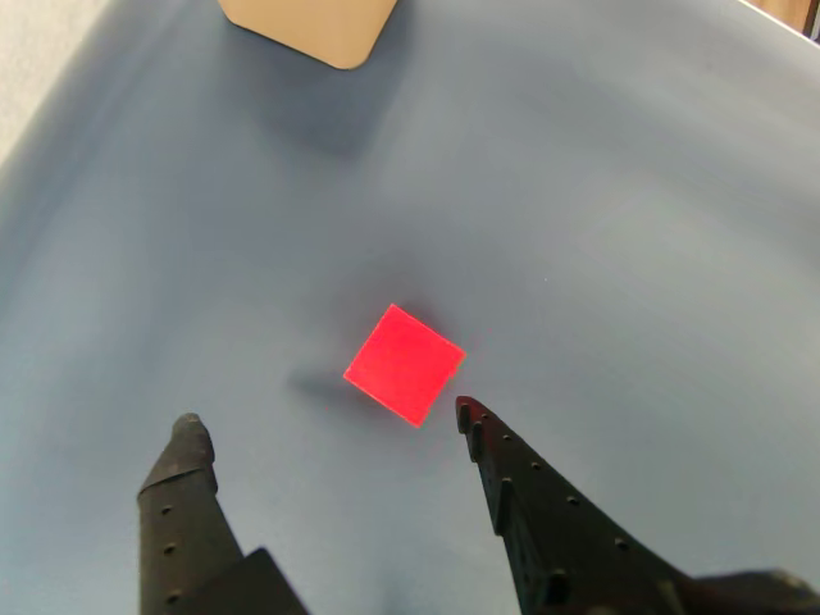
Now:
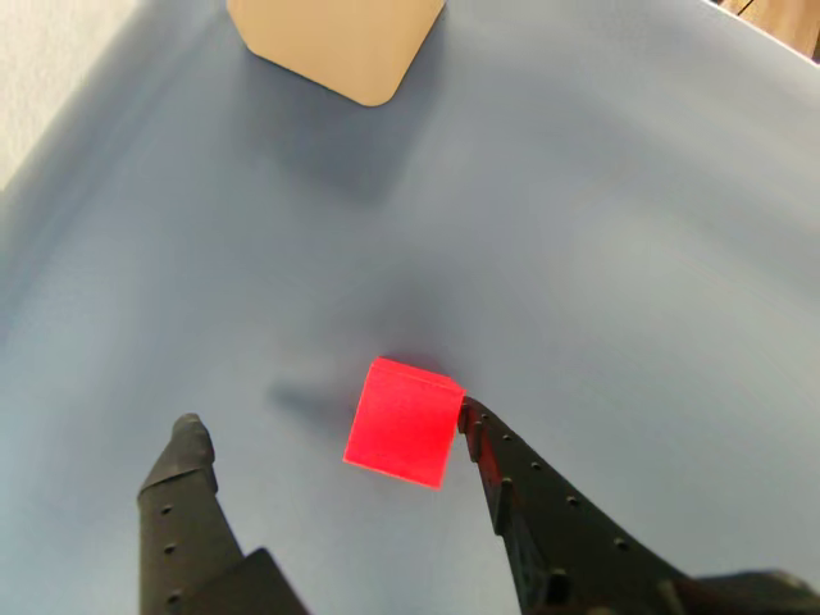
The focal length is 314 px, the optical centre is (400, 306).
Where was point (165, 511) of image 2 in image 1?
on the gripper
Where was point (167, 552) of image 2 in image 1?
on the gripper
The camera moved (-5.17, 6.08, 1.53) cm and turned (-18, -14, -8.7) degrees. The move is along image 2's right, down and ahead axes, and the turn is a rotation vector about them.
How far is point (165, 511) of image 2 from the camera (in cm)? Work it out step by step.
Same point in image 1: it moves with the camera, so can't triangulate
Depth by eye ≈ 7.3 cm
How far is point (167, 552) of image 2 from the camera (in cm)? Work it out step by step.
Same point in image 1: it moves with the camera, so can't triangulate
Depth by eye ≈ 6.3 cm
